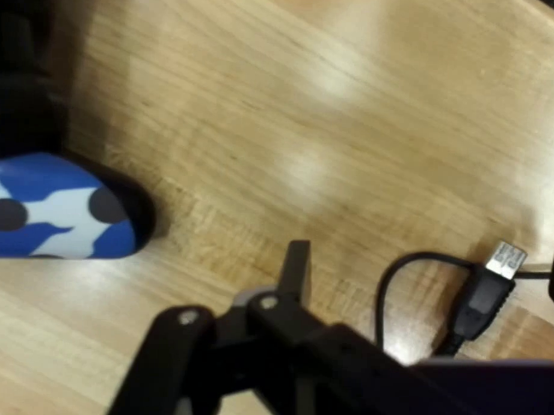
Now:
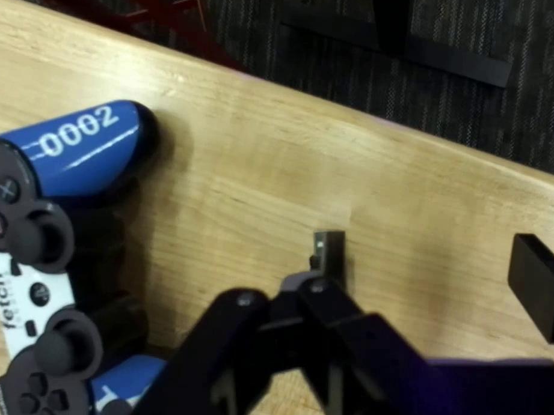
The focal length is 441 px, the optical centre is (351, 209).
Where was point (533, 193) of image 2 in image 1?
out of view
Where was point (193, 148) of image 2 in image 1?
out of view
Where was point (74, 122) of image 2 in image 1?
out of view
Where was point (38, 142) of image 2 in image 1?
out of view
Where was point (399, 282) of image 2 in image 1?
[396, 137]
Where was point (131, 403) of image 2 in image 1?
[31, 208]
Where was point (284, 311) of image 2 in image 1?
on the gripper
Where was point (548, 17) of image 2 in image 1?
out of view
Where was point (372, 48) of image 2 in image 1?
out of view
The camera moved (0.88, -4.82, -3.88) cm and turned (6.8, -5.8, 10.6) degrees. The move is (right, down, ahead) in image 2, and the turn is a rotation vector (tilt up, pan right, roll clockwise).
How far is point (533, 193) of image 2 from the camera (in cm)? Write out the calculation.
Match in image 1: out of view, so can't triangulate
Depth by eye ~ 20.6 cm
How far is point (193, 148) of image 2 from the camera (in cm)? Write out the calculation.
Match in image 1: out of view, so can't triangulate
Depth by eye ~ 21.9 cm
